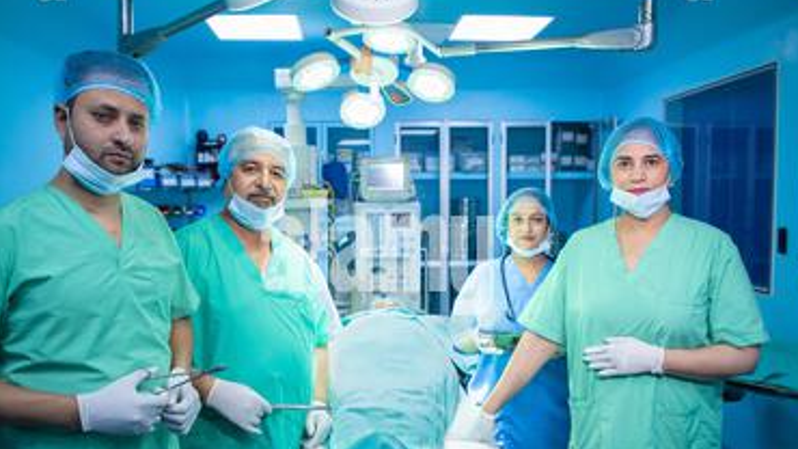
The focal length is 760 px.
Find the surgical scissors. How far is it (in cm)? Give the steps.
Position in the image: (186, 376)
Opposite edges: (147, 381), (227, 368)
Size in the image = √((227 - 147)² + (381 - 368)²) = 81 px
Actual size ≈ 17.0 cm
Depth = focal length · actual size / size in the image = 760 · 17.0 / 81 = 159.5 cm
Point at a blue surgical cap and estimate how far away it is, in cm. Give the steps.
Position in the image: (108, 76)
Opposite edges: (61, 70), (158, 89)
Size in the image = √((158 - 61)² + (89 - 70)²) = 99 px
Actual size ≈ 20.2 cm
Depth = focal length · actual size / size in the image = 760 · 20.2 / 99 = 155.1 cm
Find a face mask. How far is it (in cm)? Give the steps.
Position in the image: (95, 171)
Opposite edges: (67, 154), (128, 186)
Size in the image = √((128 - 67)² + (186 - 154)²) = 69 px
Actual size ≈ 14.0 cm
Depth = focal length · actual size / size in the image = 760 · 14.0 / 69 = 154.2 cm
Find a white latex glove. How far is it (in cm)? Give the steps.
Position in the image: (121, 406)
Opposite edges: (78, 413), (167, 398)
Size in the image = √((167 - 78)² + (413 - 398)²) = 90 px
Actual size ≈ 17.5 cm
Depth = focal length · actual size / size in the image = 760 · 17.5 / 90 = 147.8 cm
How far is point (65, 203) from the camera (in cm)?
155.8
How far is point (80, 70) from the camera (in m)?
1.546
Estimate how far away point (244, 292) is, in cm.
197.1
